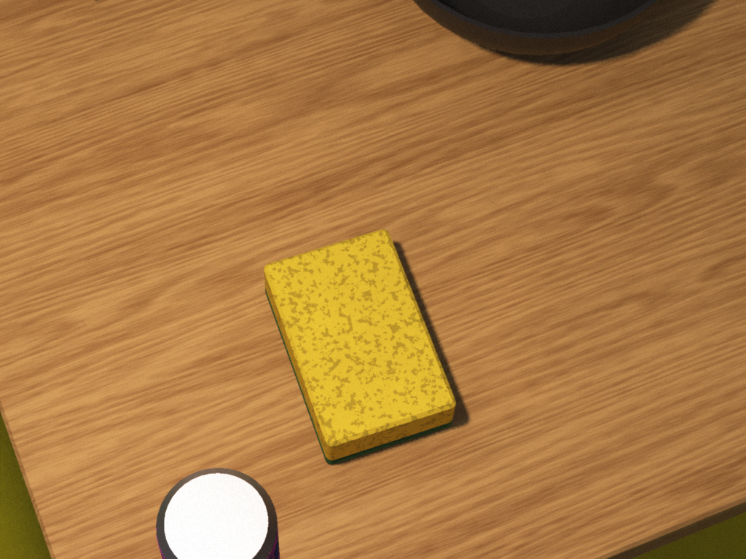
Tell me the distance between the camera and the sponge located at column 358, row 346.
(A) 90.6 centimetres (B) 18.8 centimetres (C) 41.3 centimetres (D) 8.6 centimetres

(A) 90.6 centimetres

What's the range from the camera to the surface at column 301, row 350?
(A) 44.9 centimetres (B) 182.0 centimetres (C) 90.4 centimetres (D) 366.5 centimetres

(C) 90.4 centimetres

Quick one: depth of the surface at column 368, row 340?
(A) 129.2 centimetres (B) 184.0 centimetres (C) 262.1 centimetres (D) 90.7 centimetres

(D) 90.7 centimetres

